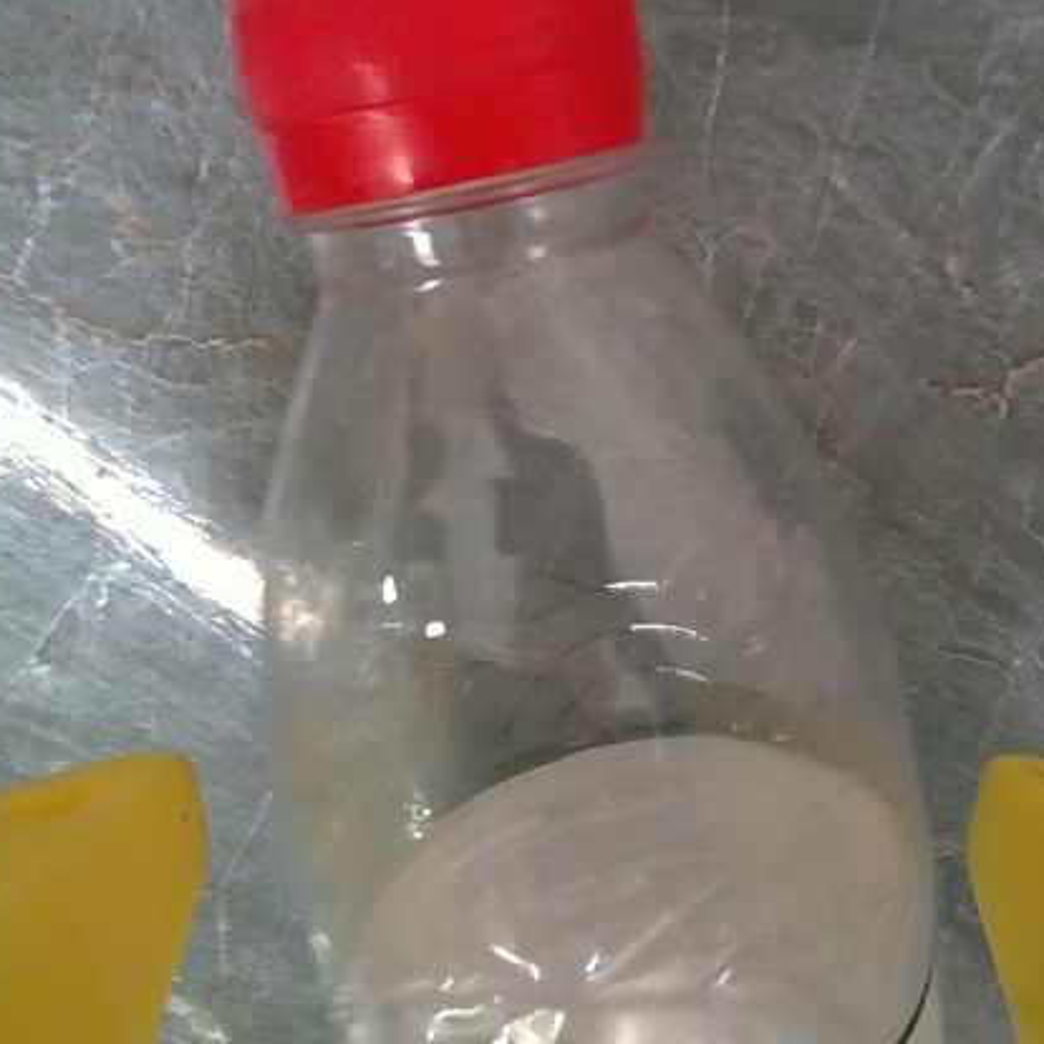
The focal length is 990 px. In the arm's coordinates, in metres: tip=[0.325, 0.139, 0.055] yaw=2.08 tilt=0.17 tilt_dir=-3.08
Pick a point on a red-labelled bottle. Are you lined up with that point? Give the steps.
Red-labelled bottle: at (493, 419)
Going straight down, the gripper lands at: (567, 627)
Error right in the picture ≈ -0.008 m
Error up in the picture ≈ 0.026 m
Picture right, in the arm's axes = (cos(yaw), sin(yaw)) = (cos(2.08), sin(2.08)) = (-0.487, 0.873)
Picture up, in the arm's axes = (-sin(yaw), cos(yaw)) = (-0.873, -0.487)
Move = error right × picture right + error up × picture up = -0.008 × (-0.487, 0.873) + 0.026 × (-0.873, -0.487) = (-0.019, -0.020) m
Target = tip + move = (0.325, 0.139) + (-0.019, -0.020) = (0.306, 0.119) m
Length of the move = √((-0.019)² + (-0.020)²) = 0.028 m
Lined up (within 0.02 m)? 0.028 ≥ 0.02, so no
